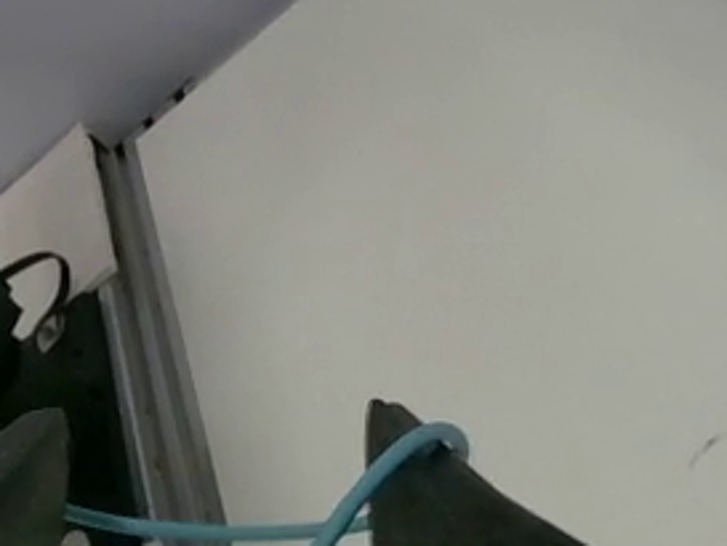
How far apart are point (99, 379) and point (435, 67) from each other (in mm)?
240

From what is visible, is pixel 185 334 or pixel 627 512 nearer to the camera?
pixel 627 512

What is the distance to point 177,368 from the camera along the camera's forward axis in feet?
1.76

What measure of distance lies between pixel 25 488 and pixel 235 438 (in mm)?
373

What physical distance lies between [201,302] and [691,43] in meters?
0.27

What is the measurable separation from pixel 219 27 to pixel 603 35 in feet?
1.12

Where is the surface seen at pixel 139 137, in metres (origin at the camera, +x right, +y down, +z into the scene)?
(-0.152, -0.092, 0.704)

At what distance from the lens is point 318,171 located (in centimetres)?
56.5

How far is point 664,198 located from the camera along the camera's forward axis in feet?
1.39

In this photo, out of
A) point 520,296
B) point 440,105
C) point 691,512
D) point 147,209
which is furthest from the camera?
point 147,209

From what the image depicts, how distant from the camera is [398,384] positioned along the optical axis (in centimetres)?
44.7

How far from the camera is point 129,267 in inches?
23.93

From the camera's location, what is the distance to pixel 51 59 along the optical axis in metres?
0.73

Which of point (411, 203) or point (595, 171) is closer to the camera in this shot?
point (595, 171)

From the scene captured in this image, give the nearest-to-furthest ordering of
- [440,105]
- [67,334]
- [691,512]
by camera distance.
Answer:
1. [691,512]
2. [440,105]
3. [67,334]

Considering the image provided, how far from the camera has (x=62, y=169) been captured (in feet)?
2.37

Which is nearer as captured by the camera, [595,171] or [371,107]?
[595,171]

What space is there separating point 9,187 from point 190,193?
22.4 centimetres

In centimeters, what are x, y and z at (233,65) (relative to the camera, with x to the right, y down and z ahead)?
(-8.6, -13.5, 68.3)

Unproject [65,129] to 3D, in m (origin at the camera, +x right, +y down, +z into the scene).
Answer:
(-0.222, -0.107, 0.765)

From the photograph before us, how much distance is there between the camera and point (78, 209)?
2.212 feet

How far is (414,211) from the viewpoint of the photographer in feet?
1.65

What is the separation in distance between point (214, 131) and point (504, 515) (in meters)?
0.57
